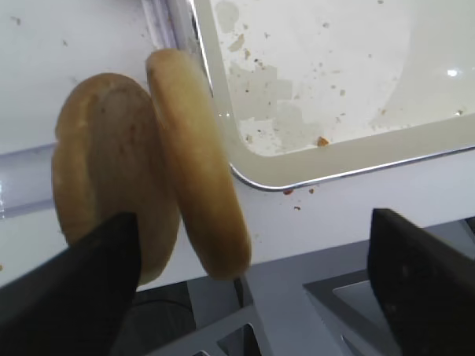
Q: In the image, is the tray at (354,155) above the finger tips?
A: yes
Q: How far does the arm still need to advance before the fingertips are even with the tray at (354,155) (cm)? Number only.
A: 9.2
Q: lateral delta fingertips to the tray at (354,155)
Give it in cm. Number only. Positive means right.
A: 5.5
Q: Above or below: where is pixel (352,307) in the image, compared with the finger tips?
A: below
